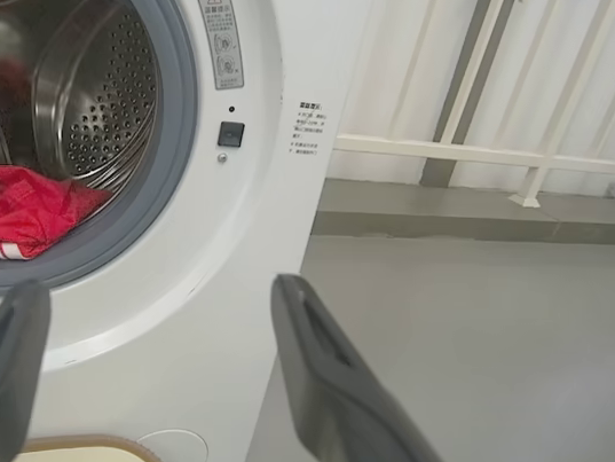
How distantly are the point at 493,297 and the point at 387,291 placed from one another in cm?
28.9

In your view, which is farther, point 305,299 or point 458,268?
point 458,268

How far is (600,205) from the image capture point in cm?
224.0

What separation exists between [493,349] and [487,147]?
0.89m

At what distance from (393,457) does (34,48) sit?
2.536ft

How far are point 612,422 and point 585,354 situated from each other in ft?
0.75

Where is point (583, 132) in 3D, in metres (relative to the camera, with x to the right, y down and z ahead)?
(0.910, -0.330, 2.126)

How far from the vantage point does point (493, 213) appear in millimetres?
1880

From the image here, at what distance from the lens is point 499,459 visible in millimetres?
940

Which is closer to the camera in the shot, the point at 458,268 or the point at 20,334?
the point at 20,334

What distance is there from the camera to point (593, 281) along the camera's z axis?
1.76 m

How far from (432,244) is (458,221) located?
128mm

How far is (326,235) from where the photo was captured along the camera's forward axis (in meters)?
1.58

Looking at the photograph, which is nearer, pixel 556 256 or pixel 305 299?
pixel 305 299

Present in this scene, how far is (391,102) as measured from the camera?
5.825ft

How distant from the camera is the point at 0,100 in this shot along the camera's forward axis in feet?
2.30

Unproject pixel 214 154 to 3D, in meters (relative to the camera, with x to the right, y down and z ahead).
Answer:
(-0.082, -0.067, 0.494)

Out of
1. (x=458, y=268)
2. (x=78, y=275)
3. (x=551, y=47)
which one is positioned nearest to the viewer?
(x=78, y=275)

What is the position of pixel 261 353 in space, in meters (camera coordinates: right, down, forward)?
(-0.049, 0.132, 0.601)

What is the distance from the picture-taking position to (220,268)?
0.53 metres

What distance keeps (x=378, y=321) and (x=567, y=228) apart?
40.78 inches

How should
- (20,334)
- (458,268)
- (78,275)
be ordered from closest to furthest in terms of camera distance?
(20,334) < (78,275) < (458,268)

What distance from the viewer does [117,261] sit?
1.635ft
